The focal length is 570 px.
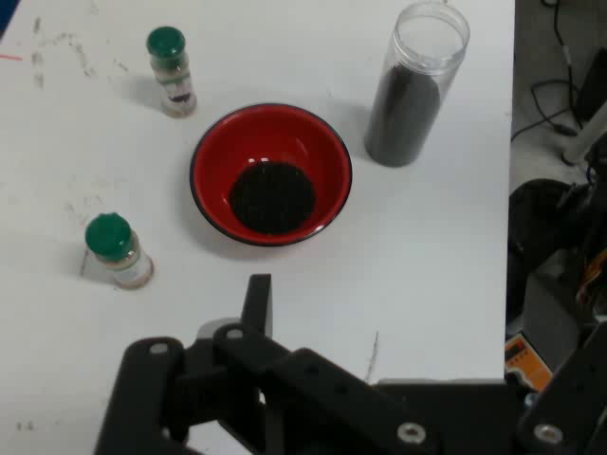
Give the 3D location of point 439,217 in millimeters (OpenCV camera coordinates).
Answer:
(141, -9, 598)

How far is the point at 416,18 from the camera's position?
474 mm

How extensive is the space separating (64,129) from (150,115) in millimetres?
91

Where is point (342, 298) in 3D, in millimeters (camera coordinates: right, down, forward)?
(38, 70, 561)

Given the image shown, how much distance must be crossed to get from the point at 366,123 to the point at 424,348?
0.254m

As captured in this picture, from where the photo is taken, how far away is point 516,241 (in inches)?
40.40

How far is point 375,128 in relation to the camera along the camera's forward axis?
22.84 inches

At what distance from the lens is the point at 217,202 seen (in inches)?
22.41

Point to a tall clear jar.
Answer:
(405, 100)

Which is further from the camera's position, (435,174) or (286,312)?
(435,174)

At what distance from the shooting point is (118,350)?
1.741ft

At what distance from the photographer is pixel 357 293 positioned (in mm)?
563

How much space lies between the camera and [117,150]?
0.615 m

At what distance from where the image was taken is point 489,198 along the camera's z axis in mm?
608

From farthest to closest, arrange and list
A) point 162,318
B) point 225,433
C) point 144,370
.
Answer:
point 162,318
point 225,433
point 144,370

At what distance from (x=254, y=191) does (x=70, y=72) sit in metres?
0.258

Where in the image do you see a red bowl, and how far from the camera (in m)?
(285, 129), 0.591 m

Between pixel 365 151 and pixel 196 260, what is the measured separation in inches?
8.55
